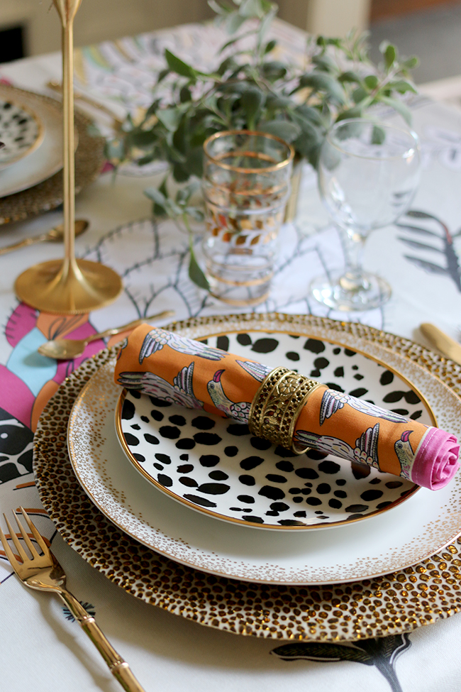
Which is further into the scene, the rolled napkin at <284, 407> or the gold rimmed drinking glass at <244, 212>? the gold rimmed drinking glass
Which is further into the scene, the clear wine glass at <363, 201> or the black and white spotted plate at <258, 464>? the clear wine glass
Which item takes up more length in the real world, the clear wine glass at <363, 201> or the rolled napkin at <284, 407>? the rolled napkin
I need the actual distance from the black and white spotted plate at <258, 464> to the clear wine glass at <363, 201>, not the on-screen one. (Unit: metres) 0.254 metres
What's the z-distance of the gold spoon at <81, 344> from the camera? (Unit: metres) 0.723 metres
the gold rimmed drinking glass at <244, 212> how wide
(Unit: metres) 0.061 metres
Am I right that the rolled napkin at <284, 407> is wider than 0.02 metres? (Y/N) Y
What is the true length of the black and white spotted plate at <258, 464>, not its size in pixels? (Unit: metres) 0.185 metres
